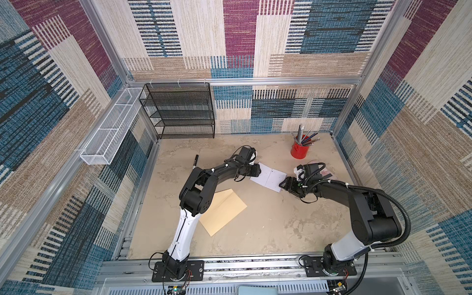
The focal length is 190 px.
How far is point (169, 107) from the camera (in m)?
1.10
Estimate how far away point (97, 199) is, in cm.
75.5
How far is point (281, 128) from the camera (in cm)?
125.3
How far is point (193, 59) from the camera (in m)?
0.88
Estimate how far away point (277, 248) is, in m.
0.80
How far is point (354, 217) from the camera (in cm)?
50.1
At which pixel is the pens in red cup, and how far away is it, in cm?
(304, 139), 106.9 cm
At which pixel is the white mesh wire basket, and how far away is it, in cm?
(102, 147), 71.6 cm
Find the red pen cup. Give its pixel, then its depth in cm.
(298, 151), 106.6 cm
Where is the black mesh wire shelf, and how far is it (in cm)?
(174, 108), 110.9 cm
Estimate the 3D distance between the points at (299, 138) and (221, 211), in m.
0.59
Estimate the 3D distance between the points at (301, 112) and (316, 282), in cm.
87.2
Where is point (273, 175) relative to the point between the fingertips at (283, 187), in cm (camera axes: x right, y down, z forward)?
-3.8, -5.0, 7.3
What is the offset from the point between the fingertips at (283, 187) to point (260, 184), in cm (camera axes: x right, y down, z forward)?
-11.6, -0.8, 3.7
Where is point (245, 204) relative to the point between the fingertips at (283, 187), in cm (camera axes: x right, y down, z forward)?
-19.6, 7.5, -3.9
